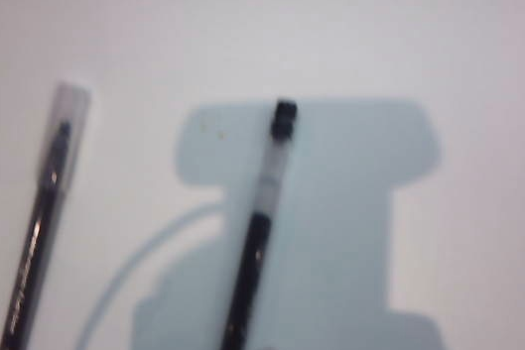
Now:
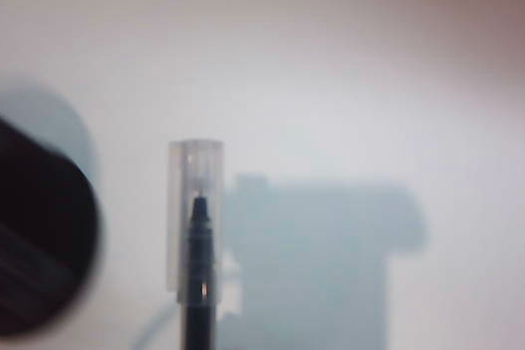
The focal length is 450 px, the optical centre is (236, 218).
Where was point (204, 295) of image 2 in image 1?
on the gripper
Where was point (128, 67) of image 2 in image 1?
out of view
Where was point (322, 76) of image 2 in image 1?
out of view
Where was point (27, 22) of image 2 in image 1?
out of view
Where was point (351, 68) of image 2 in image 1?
out of view
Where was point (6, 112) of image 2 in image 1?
out of view
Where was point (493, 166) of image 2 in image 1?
out of view
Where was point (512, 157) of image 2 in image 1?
out of view
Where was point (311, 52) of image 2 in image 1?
out of view
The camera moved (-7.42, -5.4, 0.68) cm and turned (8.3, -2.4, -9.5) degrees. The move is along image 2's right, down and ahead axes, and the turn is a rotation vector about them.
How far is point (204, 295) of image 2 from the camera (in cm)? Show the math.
Match in image 1: it moves with the camera, so can't triangulate
Estimated depth ~ 10.2 cm
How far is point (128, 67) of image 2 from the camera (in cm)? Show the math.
Match in image 1: out of view, so can't triangulate
Estimated depth ~ 20.0 cm
